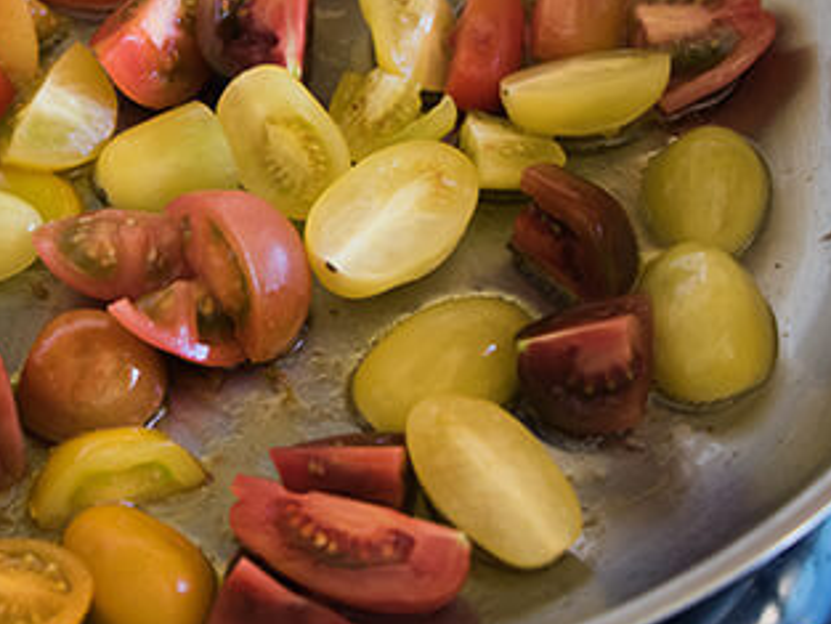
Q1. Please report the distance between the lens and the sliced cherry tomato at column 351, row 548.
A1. Looks like 35.0 centimeters.

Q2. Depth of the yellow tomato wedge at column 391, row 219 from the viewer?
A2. Maybe 39.7 centimeters.

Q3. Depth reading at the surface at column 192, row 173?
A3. Depth: 41.5 centimeters.

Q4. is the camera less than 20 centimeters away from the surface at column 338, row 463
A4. no

